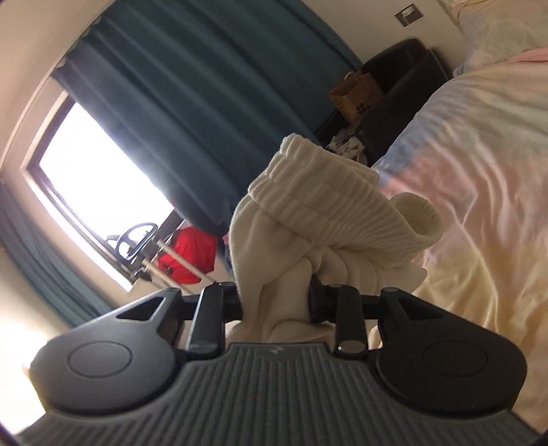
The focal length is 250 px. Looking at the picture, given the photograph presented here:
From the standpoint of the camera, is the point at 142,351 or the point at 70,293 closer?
the point at 142,351

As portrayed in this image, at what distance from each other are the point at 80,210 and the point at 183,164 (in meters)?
1.051

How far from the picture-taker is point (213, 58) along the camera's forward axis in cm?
126.8

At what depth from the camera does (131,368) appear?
0.143 ft

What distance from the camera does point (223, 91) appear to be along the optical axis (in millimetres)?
1328

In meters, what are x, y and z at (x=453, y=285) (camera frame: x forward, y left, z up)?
(0.274, -0.233, -0.096)

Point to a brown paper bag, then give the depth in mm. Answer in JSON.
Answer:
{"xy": [356, 93], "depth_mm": 1232}

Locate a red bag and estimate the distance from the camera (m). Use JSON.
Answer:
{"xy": [188, 257], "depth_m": 1.244}

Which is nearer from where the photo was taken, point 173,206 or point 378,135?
point 378,135

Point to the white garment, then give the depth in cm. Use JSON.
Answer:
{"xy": [322, 213], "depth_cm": 11.1}

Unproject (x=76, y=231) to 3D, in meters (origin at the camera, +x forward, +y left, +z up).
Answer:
(1.544, 1.597, -0.136)

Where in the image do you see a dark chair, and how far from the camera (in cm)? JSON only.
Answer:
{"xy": [404, 79], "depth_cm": 89.4}

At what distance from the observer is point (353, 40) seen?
4.271ft

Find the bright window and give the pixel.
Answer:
(89,178)

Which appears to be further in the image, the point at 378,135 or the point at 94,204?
the point at 94,204

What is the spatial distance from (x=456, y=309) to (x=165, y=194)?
1.512 meters

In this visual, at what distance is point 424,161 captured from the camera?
472mm

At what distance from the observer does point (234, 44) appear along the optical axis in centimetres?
126.7

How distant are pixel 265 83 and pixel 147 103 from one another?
71.4 centimetres

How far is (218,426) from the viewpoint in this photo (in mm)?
33

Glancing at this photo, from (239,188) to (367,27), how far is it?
4.046ft

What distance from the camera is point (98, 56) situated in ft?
3.673
